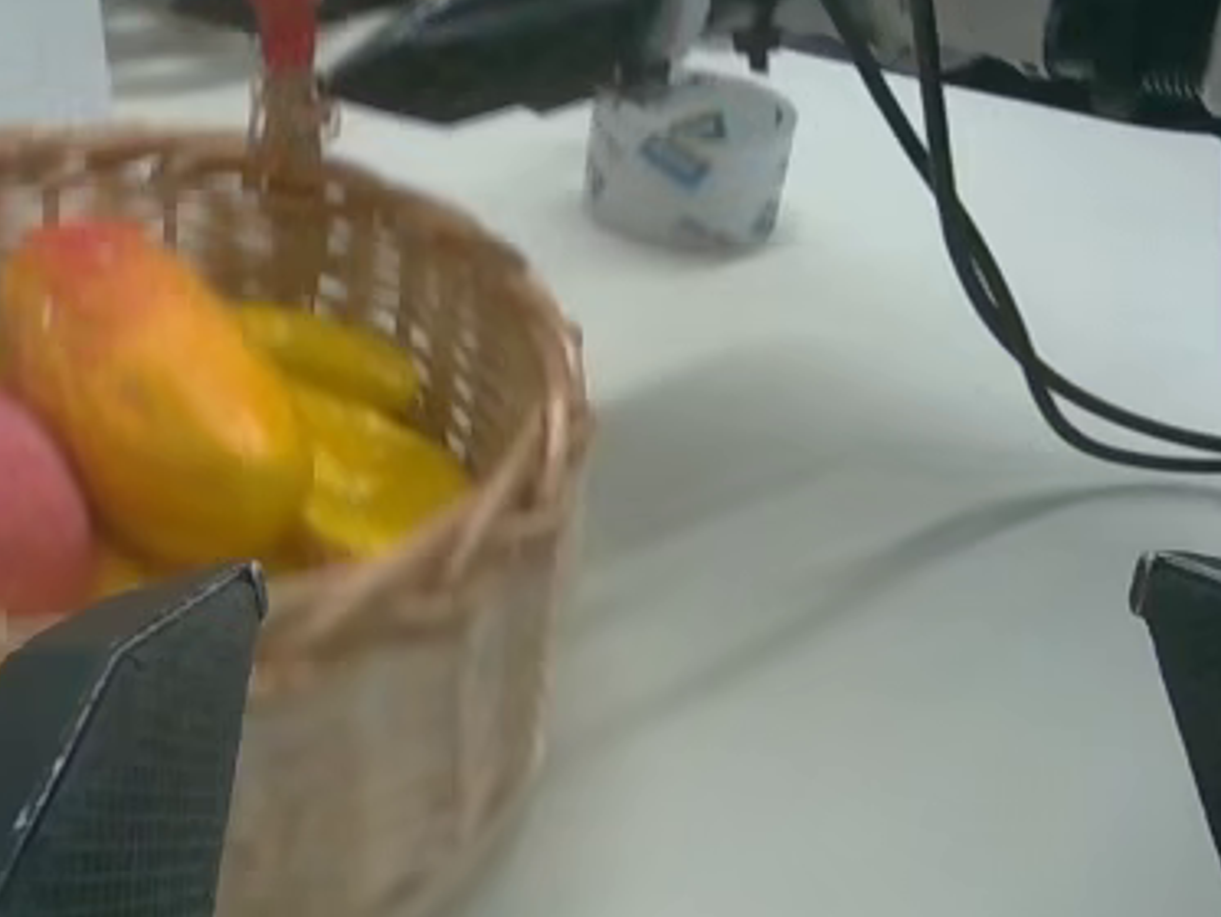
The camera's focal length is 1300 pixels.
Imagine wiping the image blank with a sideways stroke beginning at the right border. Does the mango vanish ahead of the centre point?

no

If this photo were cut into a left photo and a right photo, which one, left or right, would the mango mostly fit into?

left

